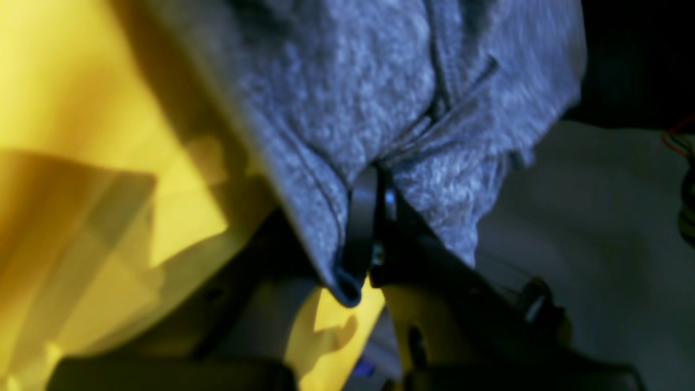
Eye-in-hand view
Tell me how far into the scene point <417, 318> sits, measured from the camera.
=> That's 7.4cm.
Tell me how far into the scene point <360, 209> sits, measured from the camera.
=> That's 9.5cm.
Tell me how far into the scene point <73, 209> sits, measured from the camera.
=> That's 6.1cm.
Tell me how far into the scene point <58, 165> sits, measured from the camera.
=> That's 5.7cm.
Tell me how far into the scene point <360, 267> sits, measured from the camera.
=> That's 9.7cm.
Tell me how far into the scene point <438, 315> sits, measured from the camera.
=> That's 6.4cm.
